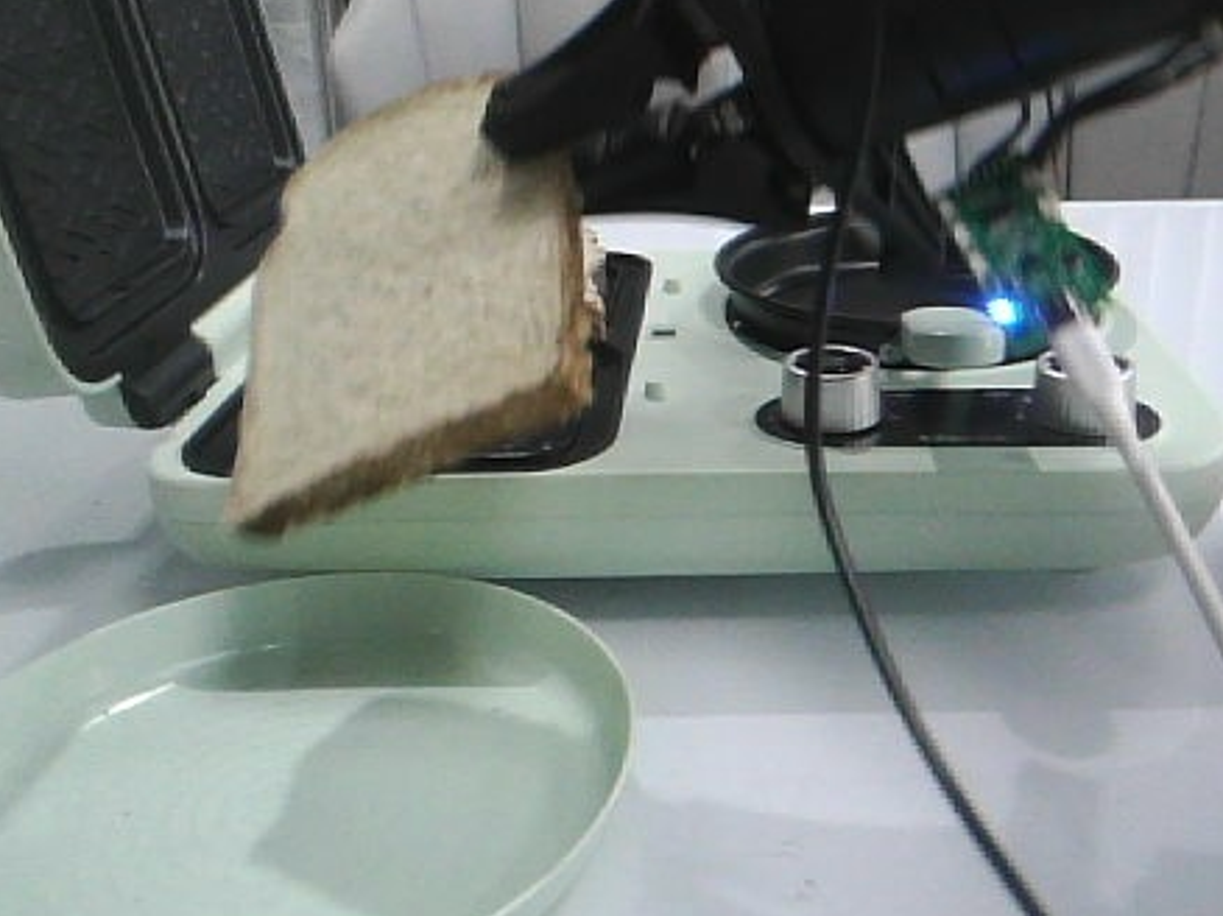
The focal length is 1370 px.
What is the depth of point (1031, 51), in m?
0.294
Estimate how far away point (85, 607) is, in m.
0.472
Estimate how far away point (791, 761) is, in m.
0.390
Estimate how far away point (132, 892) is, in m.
0.328
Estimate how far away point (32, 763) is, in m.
0.375
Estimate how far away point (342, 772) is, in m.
0.372
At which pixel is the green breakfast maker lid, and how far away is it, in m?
(93, 104), 0.466 m
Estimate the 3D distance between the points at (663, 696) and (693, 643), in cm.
3.0
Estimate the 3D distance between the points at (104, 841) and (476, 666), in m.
0.113
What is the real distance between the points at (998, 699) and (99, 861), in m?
0.248
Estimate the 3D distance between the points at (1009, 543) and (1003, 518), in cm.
1.0
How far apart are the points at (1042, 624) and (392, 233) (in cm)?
24.0
